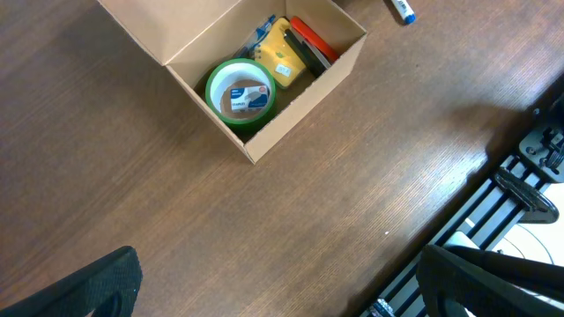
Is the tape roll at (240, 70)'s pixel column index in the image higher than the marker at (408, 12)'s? no
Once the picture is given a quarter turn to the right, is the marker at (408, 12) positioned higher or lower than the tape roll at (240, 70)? lower
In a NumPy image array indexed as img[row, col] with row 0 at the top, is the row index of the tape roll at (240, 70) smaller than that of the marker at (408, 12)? no
